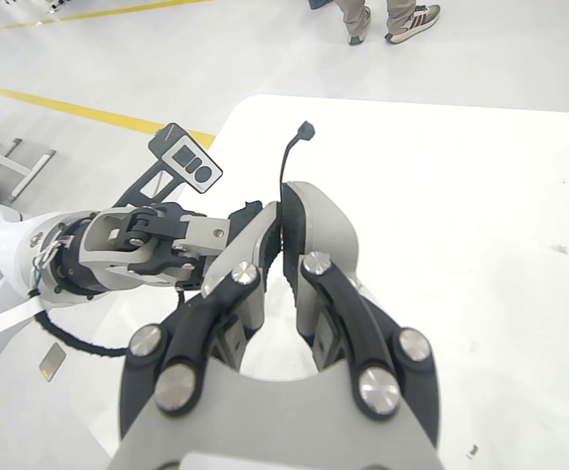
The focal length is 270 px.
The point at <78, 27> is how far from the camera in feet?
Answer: about 10.3 ft
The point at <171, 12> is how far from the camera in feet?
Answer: about 8.1 ft
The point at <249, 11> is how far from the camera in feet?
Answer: about 6.7 ft
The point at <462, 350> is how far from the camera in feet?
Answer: about 0.9 ft
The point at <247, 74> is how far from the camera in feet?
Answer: about 5.6 ft
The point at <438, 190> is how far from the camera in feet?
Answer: about 1.1 ft
